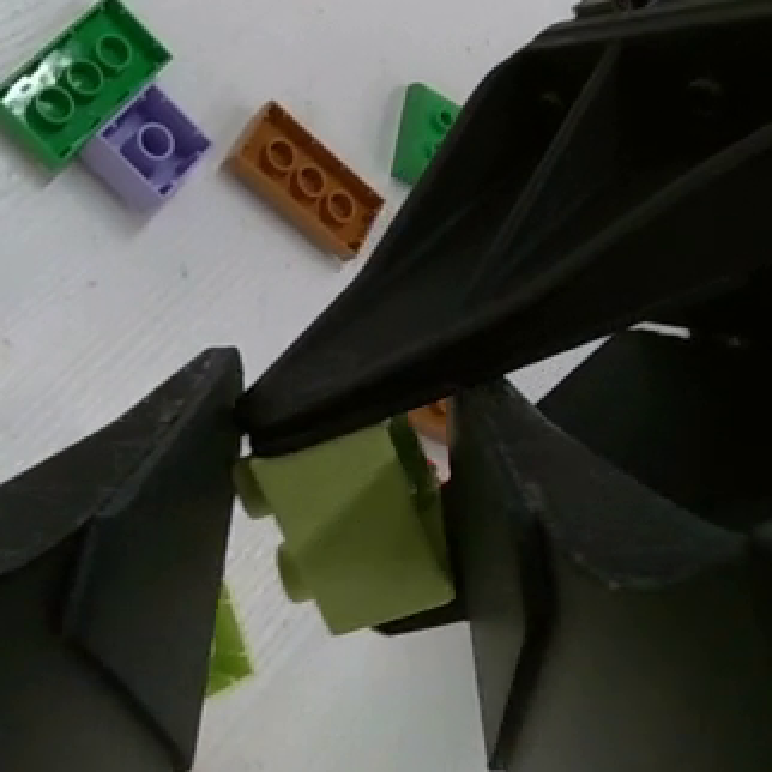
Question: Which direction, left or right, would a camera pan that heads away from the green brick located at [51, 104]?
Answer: Right

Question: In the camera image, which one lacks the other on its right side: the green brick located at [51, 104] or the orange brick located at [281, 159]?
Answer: The orange brick

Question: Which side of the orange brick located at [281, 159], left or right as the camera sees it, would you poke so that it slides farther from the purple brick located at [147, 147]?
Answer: Left

